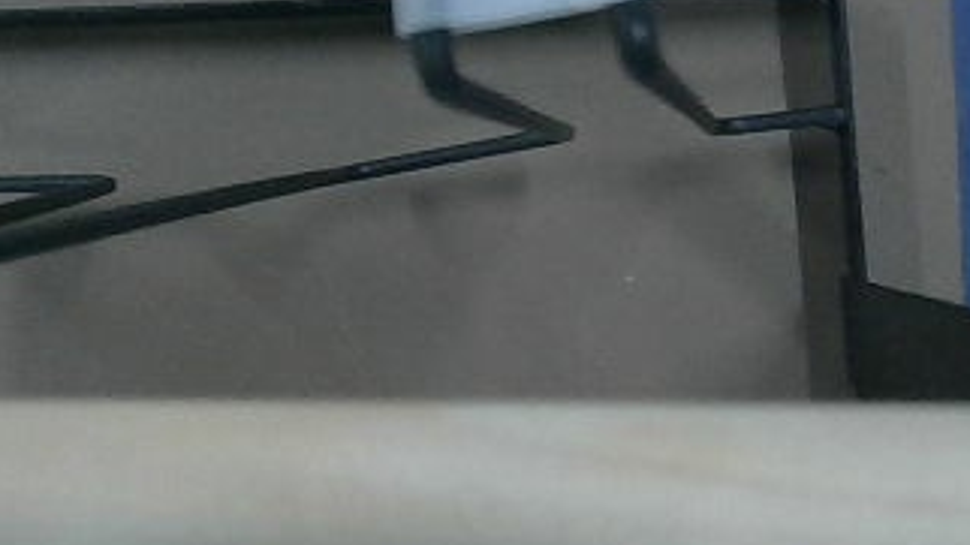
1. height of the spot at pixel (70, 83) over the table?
0 millimeters
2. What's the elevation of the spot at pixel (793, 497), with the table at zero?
178 millimeters
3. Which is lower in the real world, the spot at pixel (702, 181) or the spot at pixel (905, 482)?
the spot at pixel (702, 181)
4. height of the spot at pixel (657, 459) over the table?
177 millimeters
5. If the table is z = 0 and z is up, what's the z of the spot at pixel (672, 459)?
177 millimeters
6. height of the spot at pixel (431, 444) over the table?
176 millimeters
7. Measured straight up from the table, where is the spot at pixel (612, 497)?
178 millimeters
